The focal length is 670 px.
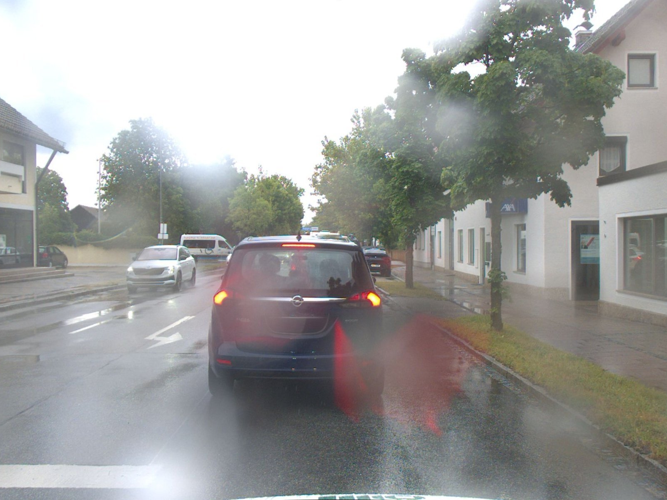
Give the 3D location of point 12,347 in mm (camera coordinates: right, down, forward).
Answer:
(-5062, 1463, 10640)

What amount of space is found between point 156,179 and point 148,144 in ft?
12.1

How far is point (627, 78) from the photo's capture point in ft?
34.0

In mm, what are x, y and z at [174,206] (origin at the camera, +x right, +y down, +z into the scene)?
(-12069, -3128, 51099)

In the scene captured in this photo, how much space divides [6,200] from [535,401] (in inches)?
1137

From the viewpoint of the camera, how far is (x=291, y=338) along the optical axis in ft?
20.4

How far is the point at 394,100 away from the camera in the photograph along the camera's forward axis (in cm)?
2466

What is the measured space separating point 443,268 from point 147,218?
2250 centimetres

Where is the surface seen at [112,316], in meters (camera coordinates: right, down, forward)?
(-4.95, 1.43, 15.13)

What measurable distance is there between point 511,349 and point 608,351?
1.63m

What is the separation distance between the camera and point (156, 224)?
50.8 m

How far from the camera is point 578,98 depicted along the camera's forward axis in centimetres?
1056

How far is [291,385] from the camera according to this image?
6160mm

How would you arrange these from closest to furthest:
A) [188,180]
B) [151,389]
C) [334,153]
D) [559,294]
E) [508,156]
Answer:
[151,389], [508,156], [559,294], [334,153], [188,180]

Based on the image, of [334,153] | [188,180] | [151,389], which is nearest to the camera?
[151,389]

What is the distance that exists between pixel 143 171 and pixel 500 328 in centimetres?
4481

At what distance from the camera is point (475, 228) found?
30945 mm

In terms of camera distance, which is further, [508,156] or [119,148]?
[119,148]

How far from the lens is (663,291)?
1315 centimetres

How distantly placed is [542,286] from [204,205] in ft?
119

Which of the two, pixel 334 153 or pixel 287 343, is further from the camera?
pixel 334 153

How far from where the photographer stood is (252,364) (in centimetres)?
618

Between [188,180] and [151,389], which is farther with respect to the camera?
[188,180]
